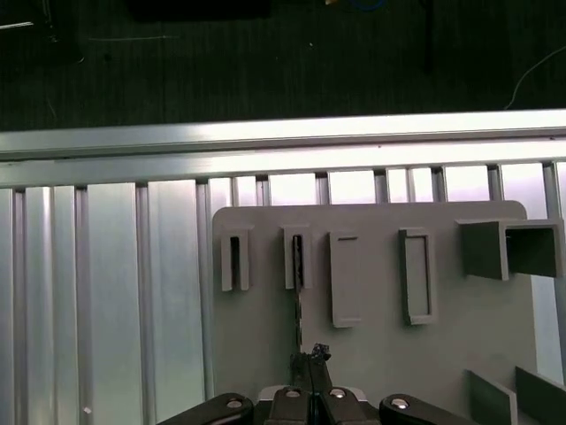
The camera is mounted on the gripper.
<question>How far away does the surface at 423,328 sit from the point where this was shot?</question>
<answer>223 millimetres</answer>
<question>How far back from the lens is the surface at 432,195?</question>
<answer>235 millimetres</answer>
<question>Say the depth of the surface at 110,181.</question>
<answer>226 millimetres</answer>
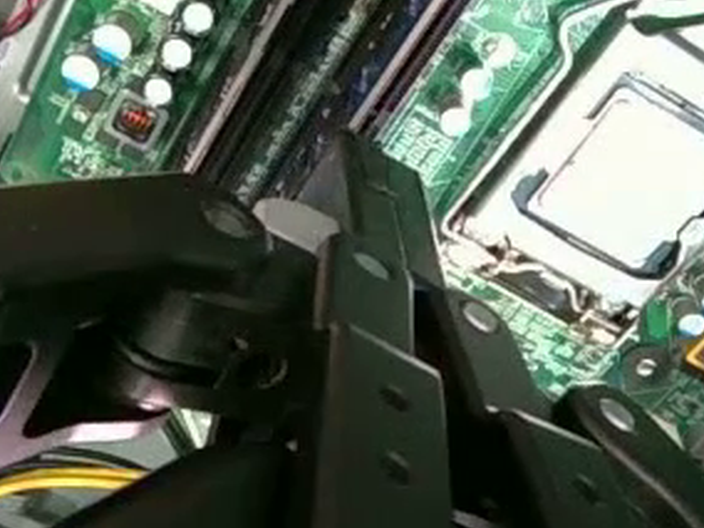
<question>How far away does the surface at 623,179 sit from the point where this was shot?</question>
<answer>209 millimetres</answer>
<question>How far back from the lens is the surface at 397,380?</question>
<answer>98 millimetres</answer>
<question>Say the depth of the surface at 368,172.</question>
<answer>158 millimetres</answer>
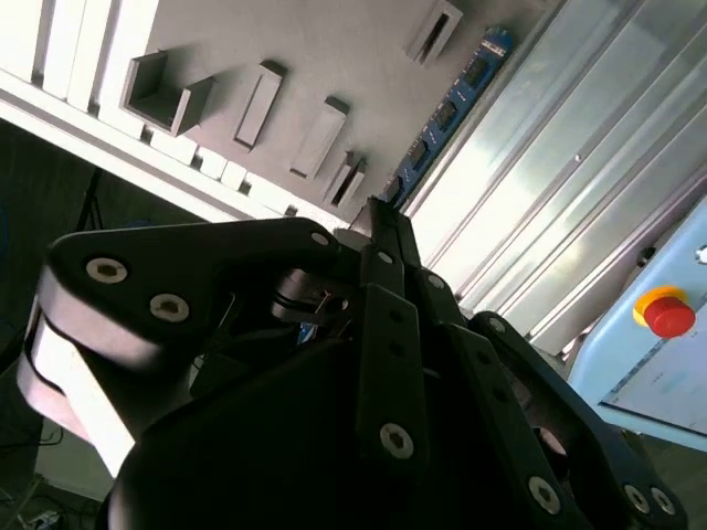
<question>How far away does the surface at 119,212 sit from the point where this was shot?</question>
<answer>1258 millimetres</answer>
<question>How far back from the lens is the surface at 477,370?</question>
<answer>91 millimetres</answer>
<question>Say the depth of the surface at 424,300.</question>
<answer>121 millimetres</answer>
